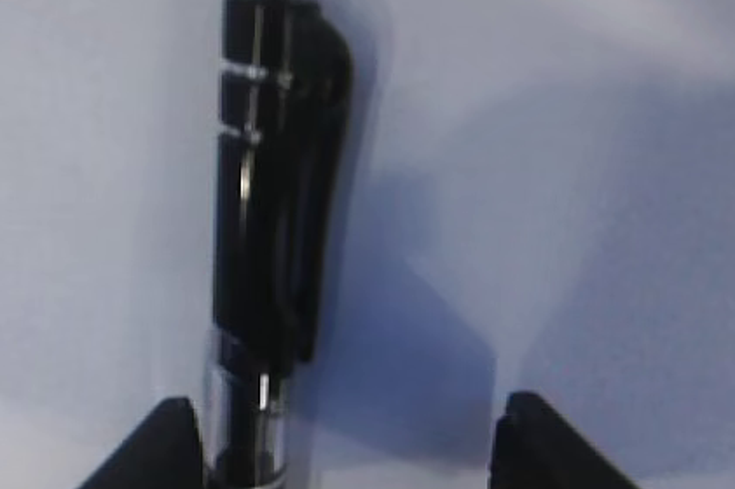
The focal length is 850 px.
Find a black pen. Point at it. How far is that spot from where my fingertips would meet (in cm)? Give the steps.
Where the fingertips would meet: pixel (341, 420), depth ≈ 12.1 cm
Black pen: pixel (285, 72), depth ≈ 10.0 cm
Forward = object depth - fingertip depth = 10.0 - 12.1 = -2.1 cm
Right of the fingertips ≈ -0.6 cm
Down from the fingertips ≈ -4.5 cm
Total distance = sqrt(forward^2 + right^2 + down^2) = sqrt((-2.1)^2 + (-0.6)^2 + (-4.5)^2) = 5.0 cm
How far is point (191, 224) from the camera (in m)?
0.119
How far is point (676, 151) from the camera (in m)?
0.110
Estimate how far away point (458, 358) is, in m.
0.123
